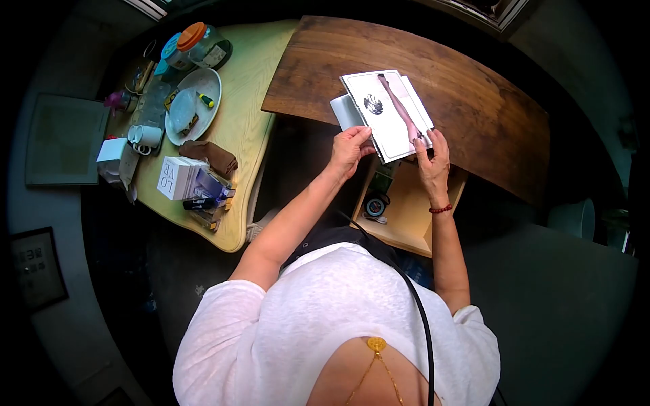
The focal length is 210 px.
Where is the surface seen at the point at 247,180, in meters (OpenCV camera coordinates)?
(-0.244, -0.064, 0.609)

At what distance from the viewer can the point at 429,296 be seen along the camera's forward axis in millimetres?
230

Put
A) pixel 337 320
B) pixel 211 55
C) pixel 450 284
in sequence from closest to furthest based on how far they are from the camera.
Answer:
pixel 337 320 → pixel 450 284 → pixel 211 55

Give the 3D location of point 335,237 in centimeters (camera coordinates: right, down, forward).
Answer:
(1.7, 7.2, 41.2)

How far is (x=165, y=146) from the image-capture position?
0.661 metres

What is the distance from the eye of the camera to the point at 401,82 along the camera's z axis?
1.367 ft

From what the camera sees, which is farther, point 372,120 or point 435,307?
point 372,120

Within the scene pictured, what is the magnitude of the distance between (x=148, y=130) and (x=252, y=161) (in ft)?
1.752

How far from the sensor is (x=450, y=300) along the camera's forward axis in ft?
0.960

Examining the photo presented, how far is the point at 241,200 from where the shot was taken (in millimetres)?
618

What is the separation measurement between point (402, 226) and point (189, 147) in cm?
74.2

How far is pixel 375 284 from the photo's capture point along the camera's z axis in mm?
259

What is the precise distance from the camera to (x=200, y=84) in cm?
59.4

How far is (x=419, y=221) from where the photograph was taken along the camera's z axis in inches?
23.92

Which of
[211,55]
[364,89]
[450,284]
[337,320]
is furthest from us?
[211,55]

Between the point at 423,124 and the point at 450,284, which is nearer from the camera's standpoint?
the point at 450,284

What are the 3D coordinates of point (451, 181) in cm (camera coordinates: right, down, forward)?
(35.9, -5.5, 52.1)

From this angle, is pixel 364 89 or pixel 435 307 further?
pixel 364 89

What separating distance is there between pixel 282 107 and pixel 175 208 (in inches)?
23.80

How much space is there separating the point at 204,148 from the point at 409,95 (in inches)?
24.59

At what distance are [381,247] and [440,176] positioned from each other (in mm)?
186

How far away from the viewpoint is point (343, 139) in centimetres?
37.8

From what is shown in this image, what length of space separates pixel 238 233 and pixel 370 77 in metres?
0.586
